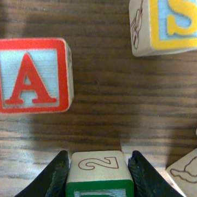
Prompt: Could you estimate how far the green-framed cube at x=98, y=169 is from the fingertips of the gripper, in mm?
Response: 15 mm

